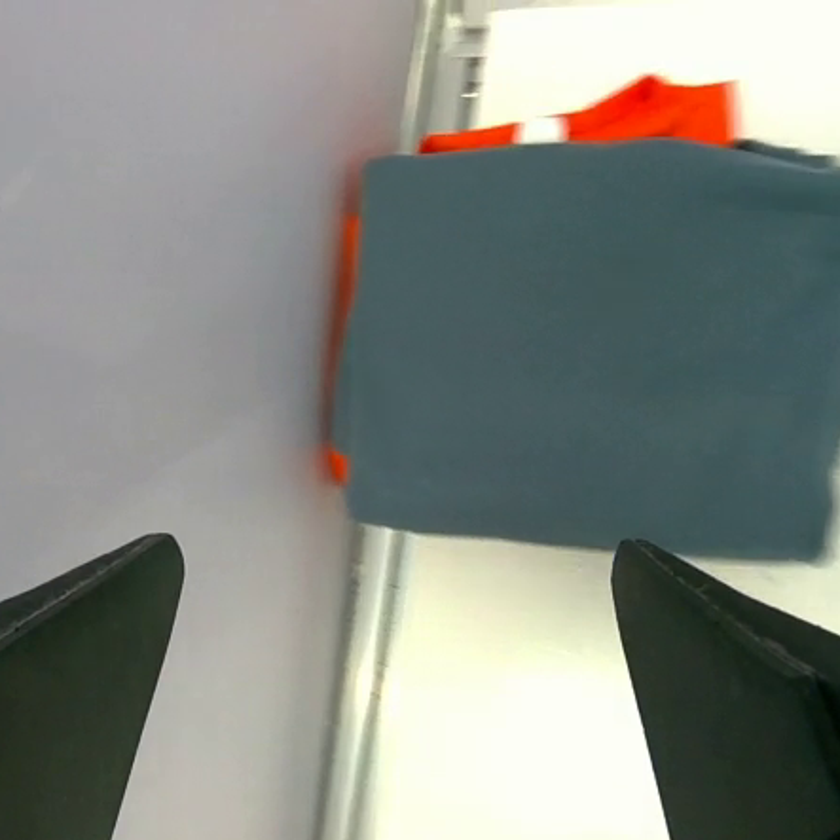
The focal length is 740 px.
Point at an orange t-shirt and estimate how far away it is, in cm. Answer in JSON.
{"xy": [651, 109], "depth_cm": 39.0}
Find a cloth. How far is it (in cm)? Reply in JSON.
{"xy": [647, 342], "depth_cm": 35.0}
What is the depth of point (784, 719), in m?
0.080
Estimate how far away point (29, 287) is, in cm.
24.5
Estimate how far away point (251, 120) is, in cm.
34.6
